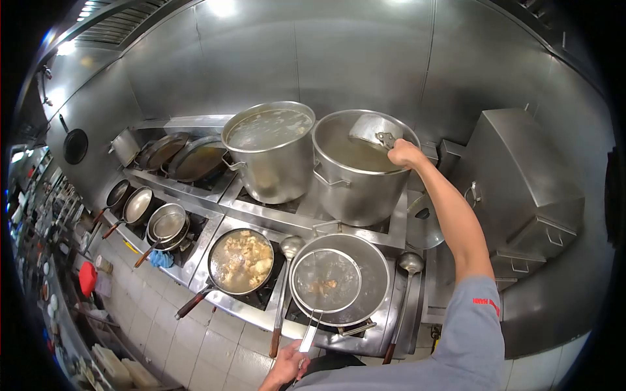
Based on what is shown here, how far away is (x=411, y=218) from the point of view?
33.64 inches

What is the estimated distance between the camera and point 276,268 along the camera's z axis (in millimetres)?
780

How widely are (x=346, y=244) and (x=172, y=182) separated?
103.2 cm

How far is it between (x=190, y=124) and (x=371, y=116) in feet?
3.759

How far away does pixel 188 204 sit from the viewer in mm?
985

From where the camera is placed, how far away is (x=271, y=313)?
2.161ft

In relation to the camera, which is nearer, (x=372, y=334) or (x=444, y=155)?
(x=372, y=334)

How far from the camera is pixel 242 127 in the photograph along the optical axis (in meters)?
0.749

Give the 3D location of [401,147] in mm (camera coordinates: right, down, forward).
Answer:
(201, -116, 425)

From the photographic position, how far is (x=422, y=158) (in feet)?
1.229

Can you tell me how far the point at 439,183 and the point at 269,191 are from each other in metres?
0.656

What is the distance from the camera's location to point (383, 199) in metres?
0.695

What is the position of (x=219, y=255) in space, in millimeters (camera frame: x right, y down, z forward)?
(-387, 237, 718)

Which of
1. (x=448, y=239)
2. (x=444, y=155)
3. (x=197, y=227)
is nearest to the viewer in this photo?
(x=448, y=239)

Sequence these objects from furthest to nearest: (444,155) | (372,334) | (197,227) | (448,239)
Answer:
(197,227) > (444,155) > (372,334) > (448,239)

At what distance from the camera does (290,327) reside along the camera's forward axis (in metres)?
0.637

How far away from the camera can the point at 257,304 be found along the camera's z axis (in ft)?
2.219

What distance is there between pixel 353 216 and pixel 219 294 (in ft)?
2.155

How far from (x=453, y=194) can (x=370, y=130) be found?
35.9 centimetres

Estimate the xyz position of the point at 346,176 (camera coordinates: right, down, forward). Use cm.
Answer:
(9.0, -6.0, 57.8)

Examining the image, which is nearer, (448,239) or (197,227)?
(448,239)

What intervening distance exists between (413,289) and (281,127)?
81.8 cm
